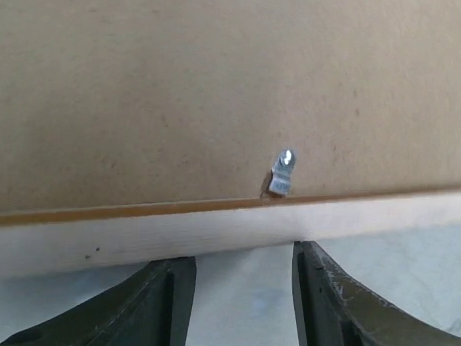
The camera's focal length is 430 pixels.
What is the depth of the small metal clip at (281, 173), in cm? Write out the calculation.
True size ≈ 1.6 cm
Opposite edges: (277, 194), (287, 149)
Size in pixels = √((287 - 277)² + (194 - 149)²) = 46 px
Depth = focal length · true size / size in pixels = 430 · 1.6 / 46 = 15.0 cm
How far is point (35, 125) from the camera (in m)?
0.114
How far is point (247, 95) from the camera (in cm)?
13.5
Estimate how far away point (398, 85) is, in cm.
16.3
